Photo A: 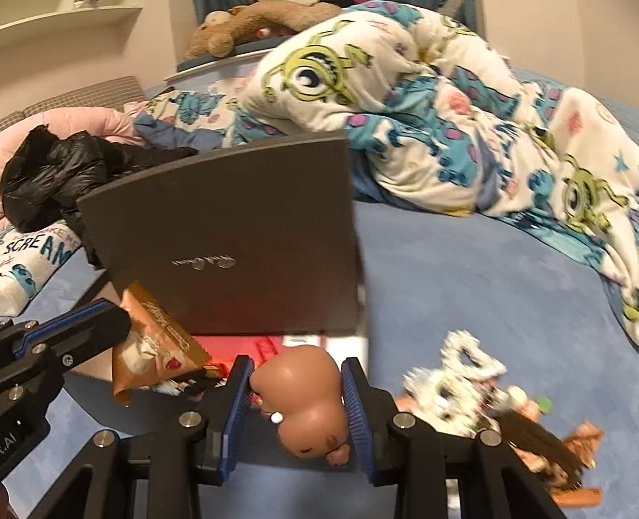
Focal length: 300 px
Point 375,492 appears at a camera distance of 189 mm.
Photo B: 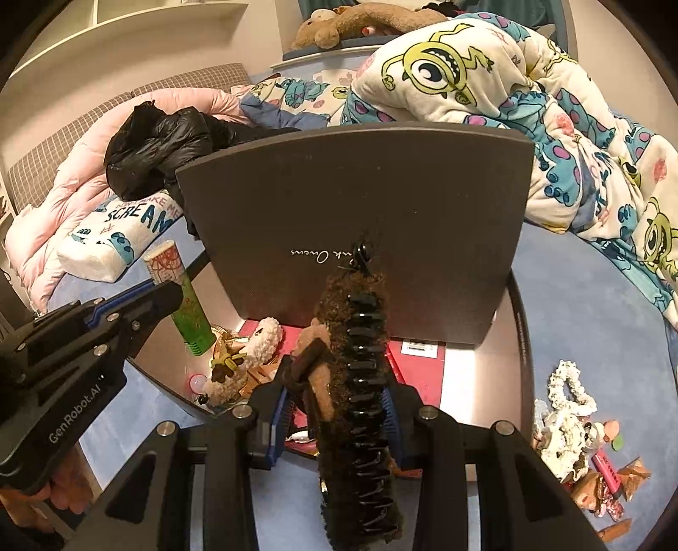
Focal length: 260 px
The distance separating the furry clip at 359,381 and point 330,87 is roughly 1345 mm.
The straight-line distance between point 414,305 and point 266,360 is 165 mm.
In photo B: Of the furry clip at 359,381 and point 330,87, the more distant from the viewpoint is point 330,87.
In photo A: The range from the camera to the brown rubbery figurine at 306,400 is 94 mm.
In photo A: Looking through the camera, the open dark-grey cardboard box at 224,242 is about 273 mm away.
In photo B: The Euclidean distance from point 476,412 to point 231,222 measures 296 mm.
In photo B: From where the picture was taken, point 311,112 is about 978 mm away.
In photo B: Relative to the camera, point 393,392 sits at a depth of 89 mm.
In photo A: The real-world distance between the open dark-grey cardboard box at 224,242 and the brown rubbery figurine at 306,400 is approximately 210 mm.
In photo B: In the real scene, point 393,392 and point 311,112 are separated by 1242 mm, point to point.
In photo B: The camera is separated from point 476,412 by 202 mm.
